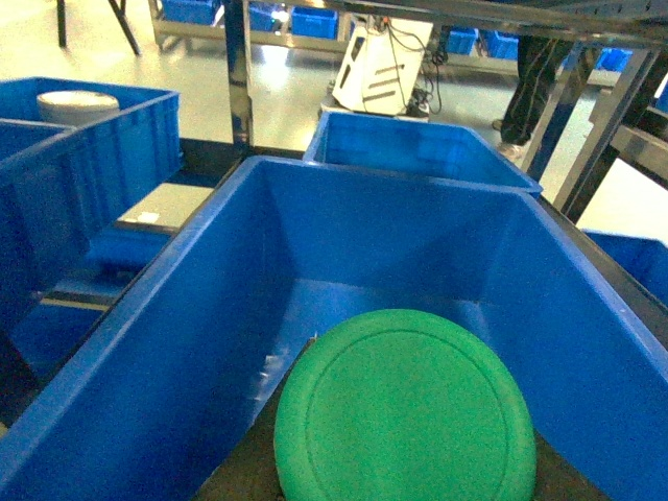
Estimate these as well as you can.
how far apart the spot at 53,280 and the green button near 406,408
=> 58.4 centimetres
Say whether the green button near 406,408 is located less than 5 centimetres from the camera that shot this. (Y/N)
=> N
What's the camera's distance to the spot at 278,173?
=> 51.6 centimetres
